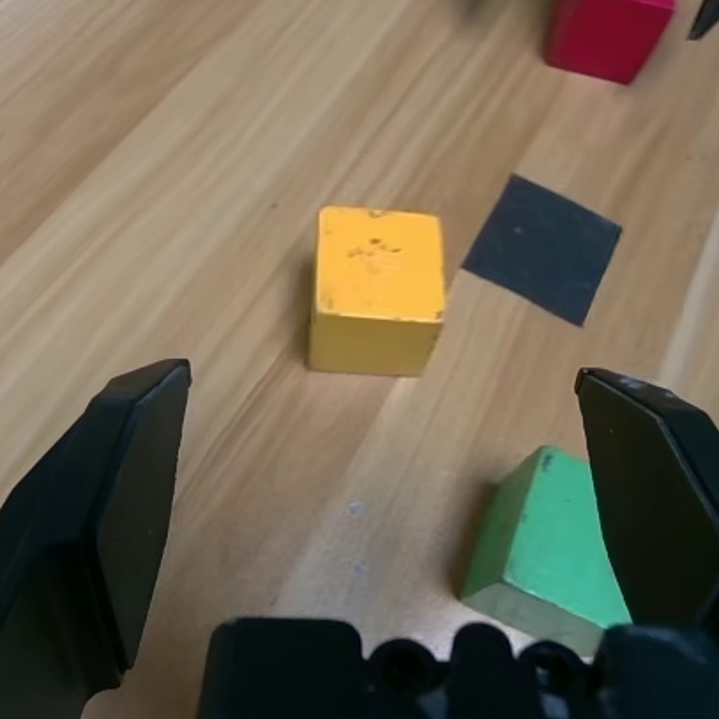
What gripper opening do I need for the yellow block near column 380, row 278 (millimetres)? 38 millimetres
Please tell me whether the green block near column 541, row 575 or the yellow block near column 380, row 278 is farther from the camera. The yellow block
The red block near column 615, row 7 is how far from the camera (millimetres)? 283 millimetres
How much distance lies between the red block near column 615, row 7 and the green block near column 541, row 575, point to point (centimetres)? 23.6 centimetres
